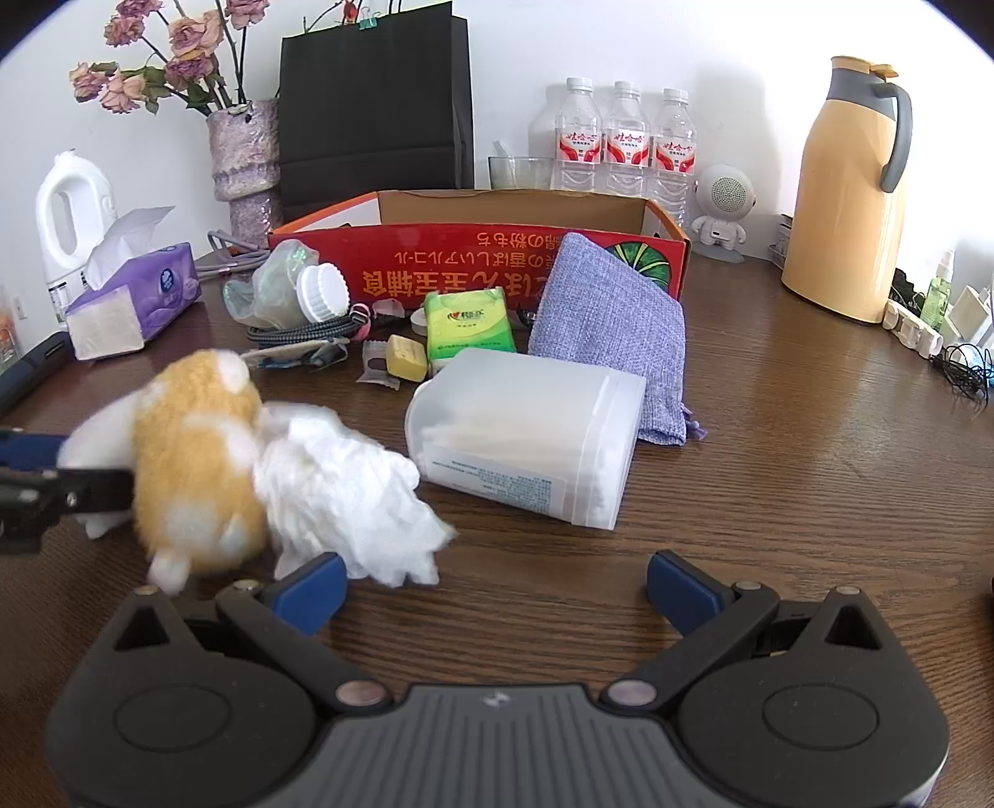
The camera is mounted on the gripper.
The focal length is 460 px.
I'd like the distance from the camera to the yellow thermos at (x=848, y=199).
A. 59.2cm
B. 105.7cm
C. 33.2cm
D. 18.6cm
C
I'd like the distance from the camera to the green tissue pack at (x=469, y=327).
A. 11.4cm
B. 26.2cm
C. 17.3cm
B
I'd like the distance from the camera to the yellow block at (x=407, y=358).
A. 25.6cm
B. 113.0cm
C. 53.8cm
A
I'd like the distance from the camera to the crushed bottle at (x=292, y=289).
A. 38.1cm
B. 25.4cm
B
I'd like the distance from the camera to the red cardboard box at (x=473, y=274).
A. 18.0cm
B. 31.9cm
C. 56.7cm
B
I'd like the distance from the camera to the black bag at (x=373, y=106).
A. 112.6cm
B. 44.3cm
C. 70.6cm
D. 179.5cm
B
